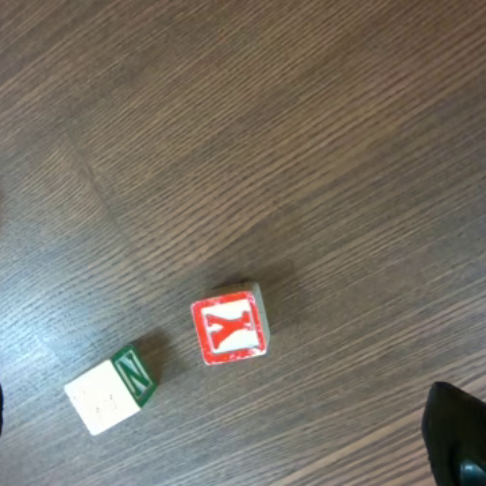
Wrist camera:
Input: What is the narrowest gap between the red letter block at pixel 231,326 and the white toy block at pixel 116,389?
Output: 3.8 centimetres.
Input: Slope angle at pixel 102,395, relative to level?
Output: 1°.
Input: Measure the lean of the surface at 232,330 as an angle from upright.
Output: 89°.
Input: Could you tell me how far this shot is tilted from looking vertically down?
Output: 8°.
